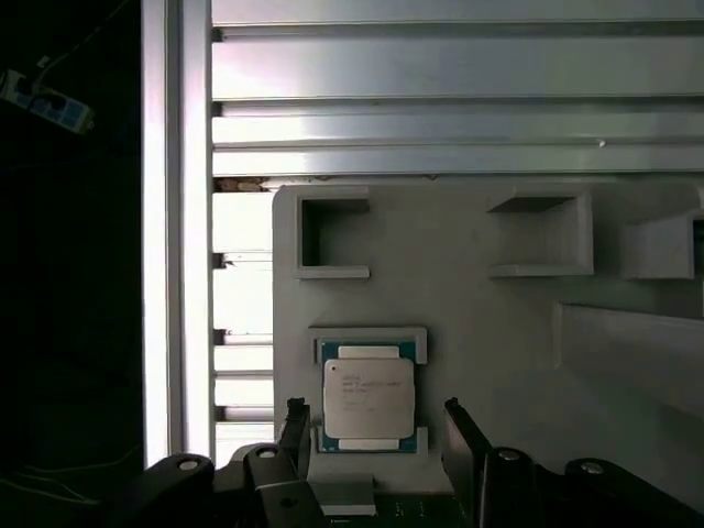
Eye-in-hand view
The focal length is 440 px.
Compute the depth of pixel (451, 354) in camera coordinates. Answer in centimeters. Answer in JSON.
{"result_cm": 21.9}
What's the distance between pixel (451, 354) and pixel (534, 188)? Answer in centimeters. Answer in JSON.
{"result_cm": 8.9}
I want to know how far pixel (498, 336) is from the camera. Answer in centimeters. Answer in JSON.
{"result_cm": 21.9}
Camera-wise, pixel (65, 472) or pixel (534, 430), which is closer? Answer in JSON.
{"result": "pixel (534, 430)"}
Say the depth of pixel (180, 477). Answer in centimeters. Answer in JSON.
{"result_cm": 9.3}
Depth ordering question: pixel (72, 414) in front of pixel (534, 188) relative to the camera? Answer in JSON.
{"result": false}
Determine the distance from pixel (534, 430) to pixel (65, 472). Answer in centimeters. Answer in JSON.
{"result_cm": 119.9}
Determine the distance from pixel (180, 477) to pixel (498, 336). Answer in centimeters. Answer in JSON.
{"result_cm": 16.8}
